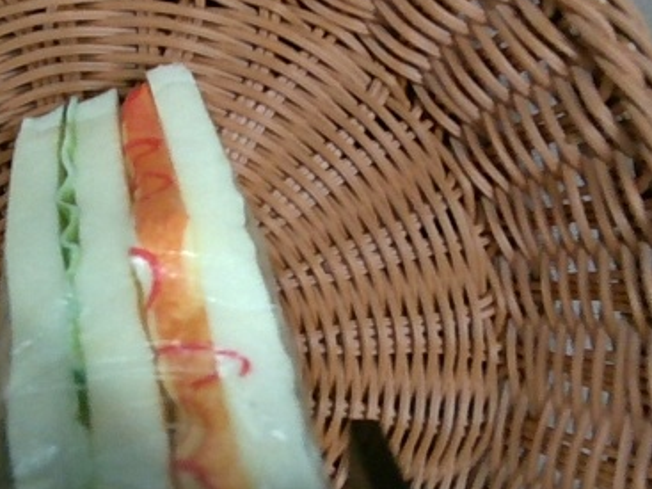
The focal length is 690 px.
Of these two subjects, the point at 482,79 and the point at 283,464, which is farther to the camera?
the point at 482,79

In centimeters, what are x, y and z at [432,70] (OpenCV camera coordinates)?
(2.8, -4.7, 18.7)

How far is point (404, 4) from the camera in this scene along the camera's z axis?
174 mm

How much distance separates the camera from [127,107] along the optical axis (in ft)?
0.527

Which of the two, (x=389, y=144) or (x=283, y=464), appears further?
(x=389, y=144)

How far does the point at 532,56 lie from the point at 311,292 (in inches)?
3.32

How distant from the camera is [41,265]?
134 mm

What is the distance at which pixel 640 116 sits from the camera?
0.164m

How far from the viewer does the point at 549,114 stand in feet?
0.575

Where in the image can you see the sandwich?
[148,312]

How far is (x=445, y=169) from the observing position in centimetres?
20.4

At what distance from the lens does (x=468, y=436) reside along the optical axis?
8.42 inches

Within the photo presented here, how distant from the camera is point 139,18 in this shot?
17.7 centimetres

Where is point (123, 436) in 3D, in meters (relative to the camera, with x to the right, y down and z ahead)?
(-0.034, 0.033, 0.115)

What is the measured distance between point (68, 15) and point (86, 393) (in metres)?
0.106

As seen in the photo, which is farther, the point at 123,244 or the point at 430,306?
the point at 430,306

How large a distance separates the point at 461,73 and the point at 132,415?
0.120 metres
